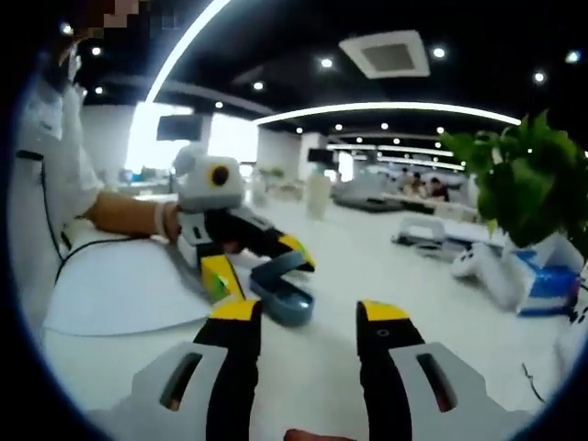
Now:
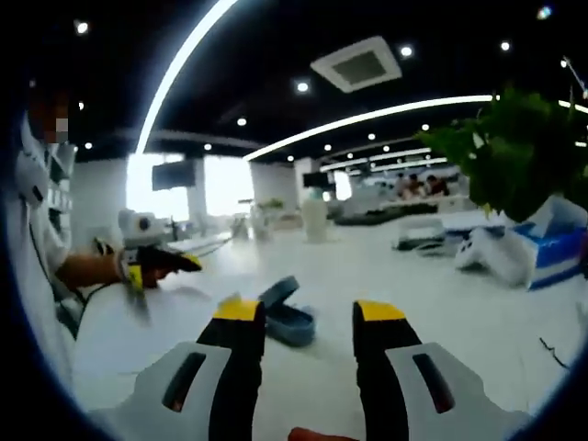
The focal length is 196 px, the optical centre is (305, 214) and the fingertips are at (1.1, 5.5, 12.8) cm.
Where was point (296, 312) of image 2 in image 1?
[294, 288]
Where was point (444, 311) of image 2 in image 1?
[438, 316]
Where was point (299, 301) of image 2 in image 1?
[298, 278]
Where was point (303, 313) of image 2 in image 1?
[301, 291]
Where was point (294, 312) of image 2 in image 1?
[291, 288]
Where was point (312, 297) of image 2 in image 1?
[311, 276]
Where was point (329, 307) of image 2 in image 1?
[328, 289]
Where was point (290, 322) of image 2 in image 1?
[286, 297]
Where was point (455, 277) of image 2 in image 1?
[450, 283]
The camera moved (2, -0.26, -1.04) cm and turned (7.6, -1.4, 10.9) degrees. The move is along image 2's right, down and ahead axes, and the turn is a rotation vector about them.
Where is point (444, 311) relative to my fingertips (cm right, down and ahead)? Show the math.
Same point in image 1: (438, 316)
Lens distortion: too large to triangulate
Estimated depth ~ 13.6 cm
Right of the camera ~ 13.5 cm
Down from the camera ~ 9.5 cm
From the fingertips = (right, down, depth) - fingertips = (13.5, 9.5, 13.6) - (1.1, 5.5, 12.8) = (12.4, 4.0, 0.8) cm
Between the fingers? no
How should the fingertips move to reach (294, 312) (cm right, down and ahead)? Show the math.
Same point in image 1: (291, 288)
Lens distortion: too large to triangulate
Estimated depth ~ 15.4 cm
Right of the camera ~ -0.9 cm
Down from the camera ~ 8.5 cm
From the fingertips = (right, down, depth) - fingertips = (-0.9, 8.5, 15.4) - (1.1, 5.5, 12.8) = (-2.0, 3.0, 2.6) cm
Between the fingers? no
